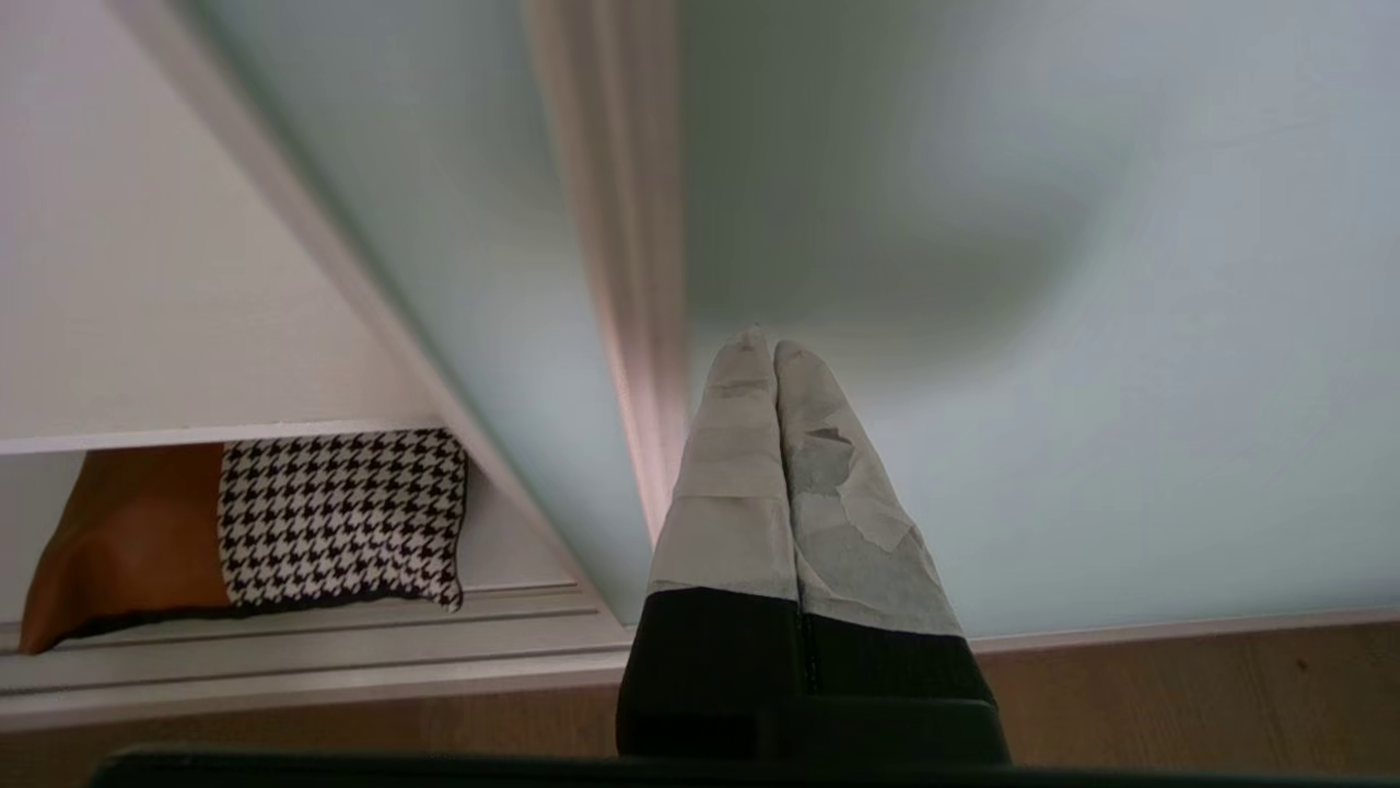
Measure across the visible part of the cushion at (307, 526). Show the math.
Real size ≈ 39.9 cm
Edge pixels: (40, 554), (465, 510)
Size in pixels = √((465 - 40)² + (554 - 510)²) = 427 px
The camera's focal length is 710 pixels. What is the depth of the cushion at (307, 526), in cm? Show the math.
Distance = focal length · real size / size in pixels = 710 · 39.9 / 427 = 66.3 cm
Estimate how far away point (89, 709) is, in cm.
72.9
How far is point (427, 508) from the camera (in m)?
0.704
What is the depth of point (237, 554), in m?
0.684
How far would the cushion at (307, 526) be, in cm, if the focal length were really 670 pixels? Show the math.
Distance = focal length · real size / size in pixels = 670 · 39.9 / 427 = 62.6 cm
